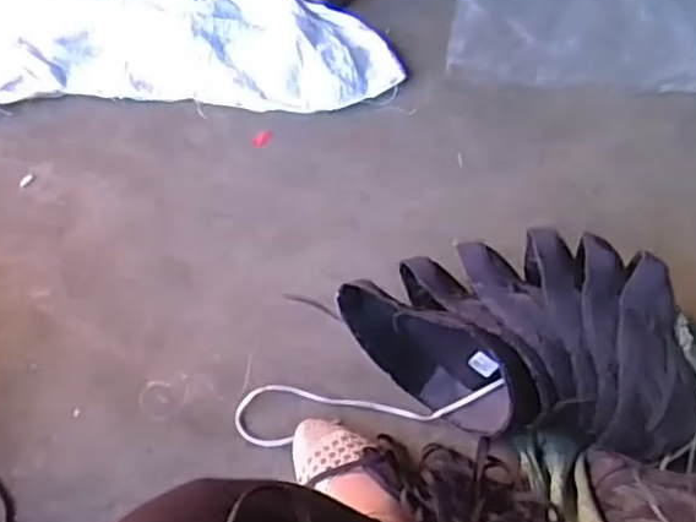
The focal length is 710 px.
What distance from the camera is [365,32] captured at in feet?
3.737

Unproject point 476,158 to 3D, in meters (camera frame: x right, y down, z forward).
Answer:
(0.187, -0.150, 1.039)

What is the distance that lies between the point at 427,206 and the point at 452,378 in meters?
0.262

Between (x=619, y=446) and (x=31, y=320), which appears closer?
(x=619, y=446)

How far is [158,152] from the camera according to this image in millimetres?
987

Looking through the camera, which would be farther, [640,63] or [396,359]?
[640,63]

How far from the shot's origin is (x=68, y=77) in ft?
3.432

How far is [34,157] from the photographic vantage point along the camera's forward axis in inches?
38.44

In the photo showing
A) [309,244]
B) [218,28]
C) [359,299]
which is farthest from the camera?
[218,28]

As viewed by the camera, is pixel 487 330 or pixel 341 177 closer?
pixel 487 330

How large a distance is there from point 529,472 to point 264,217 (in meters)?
0.452

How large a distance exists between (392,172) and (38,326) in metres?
0.513

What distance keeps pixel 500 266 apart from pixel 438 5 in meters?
0.611

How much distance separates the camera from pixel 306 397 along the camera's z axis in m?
0.838

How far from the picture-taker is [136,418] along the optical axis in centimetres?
79.7

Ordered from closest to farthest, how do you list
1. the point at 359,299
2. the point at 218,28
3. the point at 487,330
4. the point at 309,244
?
the point at 487,330 < the point at 359,299 < the point at 309,244 < the point at 218,28

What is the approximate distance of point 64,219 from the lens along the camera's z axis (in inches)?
36.61

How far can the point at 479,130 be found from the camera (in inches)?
41.72

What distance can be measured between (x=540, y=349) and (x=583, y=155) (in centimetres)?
44.5

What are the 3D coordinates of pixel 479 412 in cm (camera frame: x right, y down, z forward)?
(15.1, 17.3, 82.4)

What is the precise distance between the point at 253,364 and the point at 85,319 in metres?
0.211

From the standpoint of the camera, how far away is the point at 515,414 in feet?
2.463

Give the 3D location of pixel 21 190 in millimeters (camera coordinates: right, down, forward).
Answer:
(-443, -96, 949)
